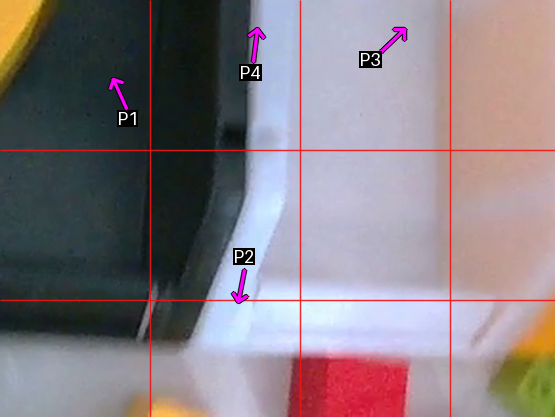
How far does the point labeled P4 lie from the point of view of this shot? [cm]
20.7
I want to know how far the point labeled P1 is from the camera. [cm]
26.7
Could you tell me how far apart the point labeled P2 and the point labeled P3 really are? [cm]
15.5
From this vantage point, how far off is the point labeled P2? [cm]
22.3
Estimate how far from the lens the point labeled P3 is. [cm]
31.8
